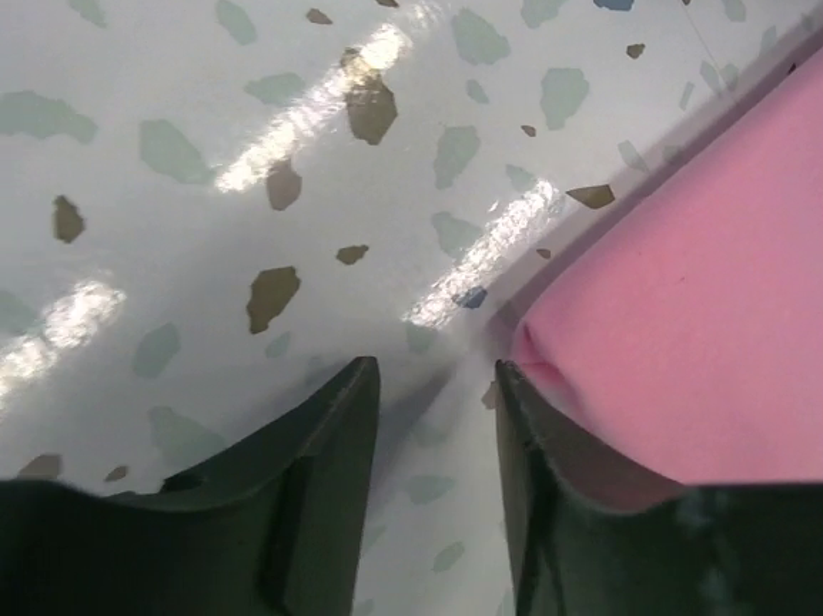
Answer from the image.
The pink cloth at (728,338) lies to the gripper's right.
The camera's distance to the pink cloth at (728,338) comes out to 18.7 cm.
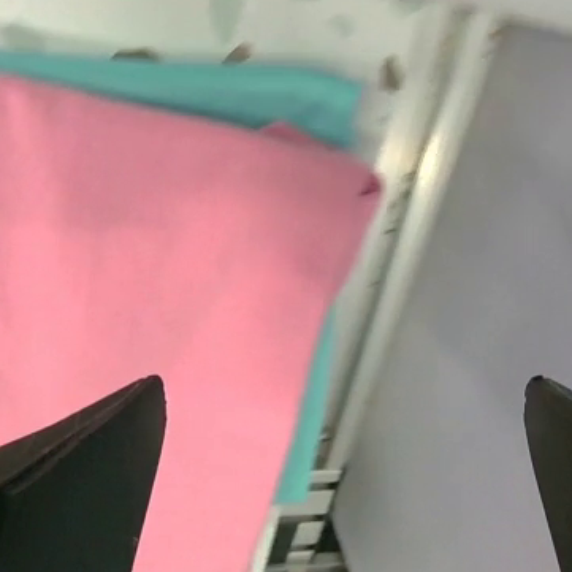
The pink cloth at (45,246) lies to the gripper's left.
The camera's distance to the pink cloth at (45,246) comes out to 20.3 cm.
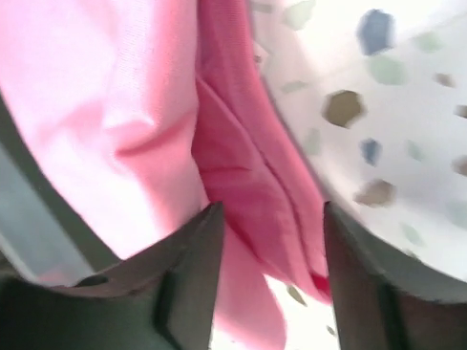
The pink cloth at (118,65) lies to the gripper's left.
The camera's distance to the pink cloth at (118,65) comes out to 11.6 cm.
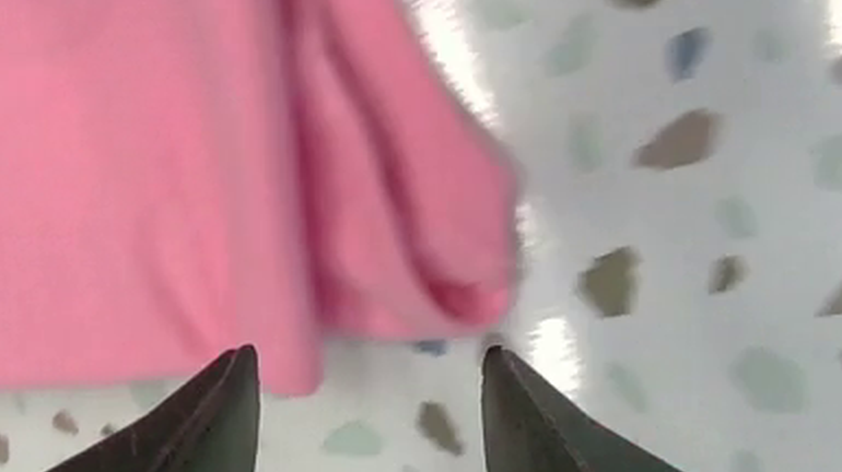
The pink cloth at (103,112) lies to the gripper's left.
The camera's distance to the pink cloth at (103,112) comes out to 23.4 cm.
